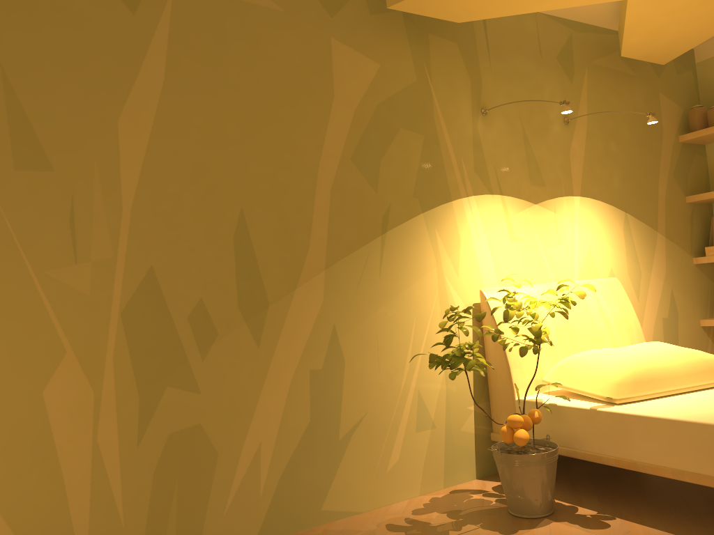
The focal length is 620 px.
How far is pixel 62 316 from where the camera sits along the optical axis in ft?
6.81

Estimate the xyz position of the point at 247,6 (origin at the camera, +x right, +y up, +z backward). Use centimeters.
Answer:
(-45, 107, -253)

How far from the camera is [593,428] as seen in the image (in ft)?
8.00

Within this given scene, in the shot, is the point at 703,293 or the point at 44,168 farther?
the point at 703,293

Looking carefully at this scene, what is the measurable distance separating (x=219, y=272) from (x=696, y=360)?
206 centimetres

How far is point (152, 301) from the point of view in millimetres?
2232

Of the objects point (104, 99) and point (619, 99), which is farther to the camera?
point (619, 99)

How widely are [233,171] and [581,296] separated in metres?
1.47

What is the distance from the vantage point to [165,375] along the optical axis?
2.23m

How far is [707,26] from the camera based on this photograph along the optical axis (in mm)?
3218

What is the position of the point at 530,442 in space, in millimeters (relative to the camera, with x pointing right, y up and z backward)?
(721, -726, -2572)

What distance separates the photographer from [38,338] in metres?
2.03

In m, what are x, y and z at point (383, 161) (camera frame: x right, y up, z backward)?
(0.12, 0.48, -2.81)

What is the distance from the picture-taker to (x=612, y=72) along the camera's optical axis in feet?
12.3

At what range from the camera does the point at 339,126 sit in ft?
8.87

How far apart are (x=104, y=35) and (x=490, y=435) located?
7.84 feet

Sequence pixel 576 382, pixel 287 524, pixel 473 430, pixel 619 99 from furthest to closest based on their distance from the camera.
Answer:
pixel 619 99 > pixel 473 430 > pixel 576 382 > pixel 287 524

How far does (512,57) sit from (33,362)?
2697 mm

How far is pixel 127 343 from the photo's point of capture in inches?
85.6

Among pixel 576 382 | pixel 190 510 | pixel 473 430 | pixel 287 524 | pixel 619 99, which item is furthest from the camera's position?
pixel 619 99

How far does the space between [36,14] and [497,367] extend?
2340 mm

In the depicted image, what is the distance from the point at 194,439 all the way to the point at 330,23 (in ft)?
6.03

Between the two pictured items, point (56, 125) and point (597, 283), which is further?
point (597, 283)
